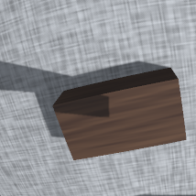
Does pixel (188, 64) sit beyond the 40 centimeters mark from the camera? no
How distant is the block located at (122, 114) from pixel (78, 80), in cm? 5.1 centimeters
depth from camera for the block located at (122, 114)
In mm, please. 168 millimeters
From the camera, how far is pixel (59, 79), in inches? 7.8 inches
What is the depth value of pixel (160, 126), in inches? 6.6 inches
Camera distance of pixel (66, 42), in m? 0.187 meters
